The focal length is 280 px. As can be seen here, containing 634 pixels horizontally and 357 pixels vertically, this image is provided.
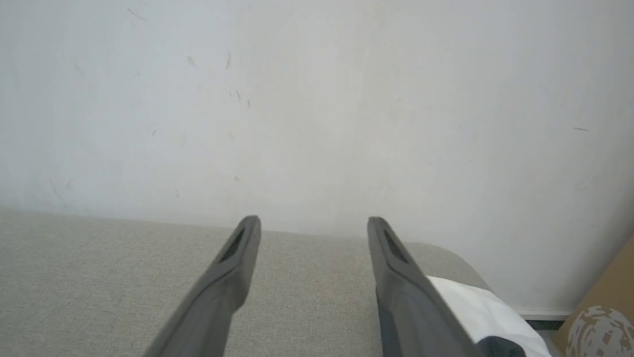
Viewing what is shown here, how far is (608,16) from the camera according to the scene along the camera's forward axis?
1.500 ft

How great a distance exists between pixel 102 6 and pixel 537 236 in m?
0.97

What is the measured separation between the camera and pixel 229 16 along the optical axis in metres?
0.45

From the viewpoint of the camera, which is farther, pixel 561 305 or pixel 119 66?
pixel 561 305

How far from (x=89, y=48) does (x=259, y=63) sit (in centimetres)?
28.5

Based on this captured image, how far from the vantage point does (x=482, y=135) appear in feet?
1.78

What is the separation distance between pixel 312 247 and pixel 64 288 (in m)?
0.32

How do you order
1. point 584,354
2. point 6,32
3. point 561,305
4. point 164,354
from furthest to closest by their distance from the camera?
point 561,305 > point 584,354 > point 6,32 > point 164,354

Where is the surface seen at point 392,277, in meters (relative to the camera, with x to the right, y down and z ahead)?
(0.022, 0.029, 0.081)

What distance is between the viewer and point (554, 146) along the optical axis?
0.56m

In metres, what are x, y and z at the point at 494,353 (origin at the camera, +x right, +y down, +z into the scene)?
(0.160, 0.158, 0.244)

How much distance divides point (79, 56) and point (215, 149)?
0.27 m

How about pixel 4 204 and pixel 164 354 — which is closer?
pixel 164 354

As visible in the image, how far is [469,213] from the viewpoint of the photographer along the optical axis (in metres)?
0.62

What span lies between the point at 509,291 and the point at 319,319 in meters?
0.65

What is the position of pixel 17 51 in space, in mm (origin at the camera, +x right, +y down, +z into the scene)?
(-514, -220, 459)

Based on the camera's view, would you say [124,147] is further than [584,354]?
No

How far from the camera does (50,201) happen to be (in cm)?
58.5

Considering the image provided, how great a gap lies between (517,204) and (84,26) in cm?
88.9

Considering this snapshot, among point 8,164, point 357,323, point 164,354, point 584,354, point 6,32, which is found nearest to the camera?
point 164,354

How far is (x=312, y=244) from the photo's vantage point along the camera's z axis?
1.517 feet

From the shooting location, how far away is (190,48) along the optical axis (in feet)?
1.53

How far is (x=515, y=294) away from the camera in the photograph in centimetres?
72.4
